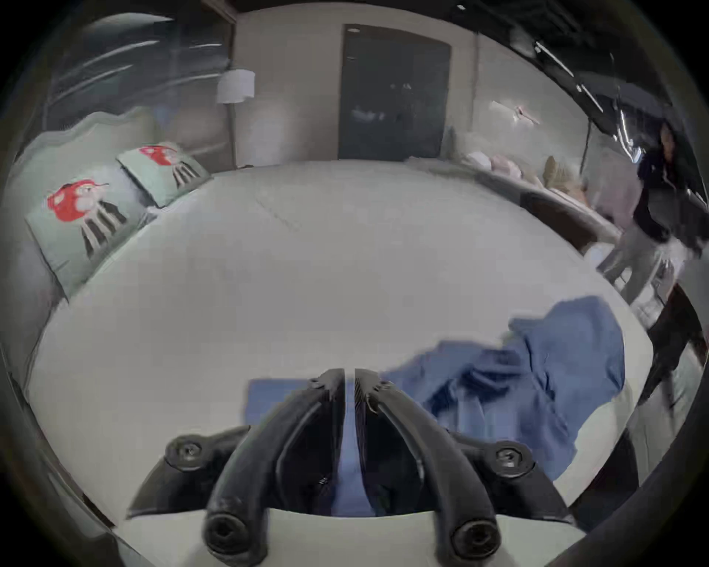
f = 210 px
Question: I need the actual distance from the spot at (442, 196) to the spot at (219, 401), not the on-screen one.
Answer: 0.634 meters

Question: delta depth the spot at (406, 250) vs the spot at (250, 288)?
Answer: 0.068 meters

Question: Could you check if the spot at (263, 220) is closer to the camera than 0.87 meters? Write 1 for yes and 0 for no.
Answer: 1

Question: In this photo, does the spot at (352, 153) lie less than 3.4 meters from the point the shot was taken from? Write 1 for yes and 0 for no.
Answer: 1

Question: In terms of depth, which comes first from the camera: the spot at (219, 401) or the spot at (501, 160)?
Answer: The spot at (219, 401)

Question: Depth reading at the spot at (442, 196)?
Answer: 0.527 meters

